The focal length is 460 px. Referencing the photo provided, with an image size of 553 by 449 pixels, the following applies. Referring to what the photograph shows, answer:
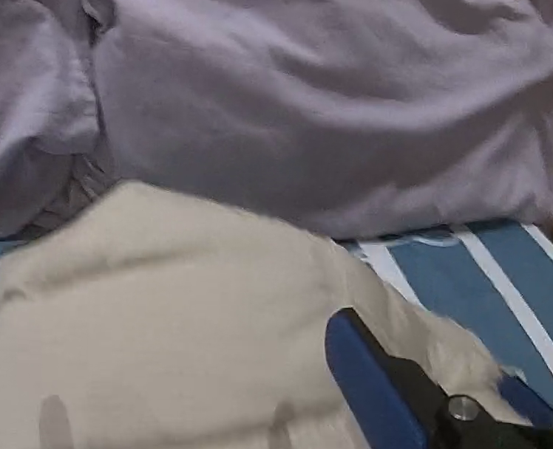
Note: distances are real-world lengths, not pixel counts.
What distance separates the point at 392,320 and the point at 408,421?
0.476 feet

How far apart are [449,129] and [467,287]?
0.494 feet

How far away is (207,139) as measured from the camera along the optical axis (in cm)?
34.9

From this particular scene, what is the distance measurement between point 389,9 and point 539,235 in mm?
348

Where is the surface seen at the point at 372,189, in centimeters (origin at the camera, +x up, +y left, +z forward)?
(3.1, -9.1, 41.8)

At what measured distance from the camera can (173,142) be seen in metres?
0.35

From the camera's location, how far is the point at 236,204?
0.39 m

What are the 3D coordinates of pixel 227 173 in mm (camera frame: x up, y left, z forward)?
(42, 40, 369)

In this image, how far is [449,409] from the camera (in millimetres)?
80

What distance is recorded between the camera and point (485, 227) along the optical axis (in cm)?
50.9

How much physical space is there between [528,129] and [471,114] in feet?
0.52

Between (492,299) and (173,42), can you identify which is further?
(492,299)

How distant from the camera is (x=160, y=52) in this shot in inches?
12.28

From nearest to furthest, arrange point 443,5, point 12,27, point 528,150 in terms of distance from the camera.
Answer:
point 12,27 < point 443,5 < point 528,150

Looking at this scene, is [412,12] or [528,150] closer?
[412,12]

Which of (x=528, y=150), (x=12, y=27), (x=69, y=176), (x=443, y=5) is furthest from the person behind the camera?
(x=528, y=150)

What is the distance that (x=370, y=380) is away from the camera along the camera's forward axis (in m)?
0.10

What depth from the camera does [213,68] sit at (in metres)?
0.32

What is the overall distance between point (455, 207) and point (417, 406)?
0.42 meters

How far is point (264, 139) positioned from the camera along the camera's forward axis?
354 mm

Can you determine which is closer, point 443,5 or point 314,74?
point 314,74

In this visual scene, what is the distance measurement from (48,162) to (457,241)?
0.42 meters

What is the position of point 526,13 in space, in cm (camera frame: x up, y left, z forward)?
(24.6, -33.2, 46.6)
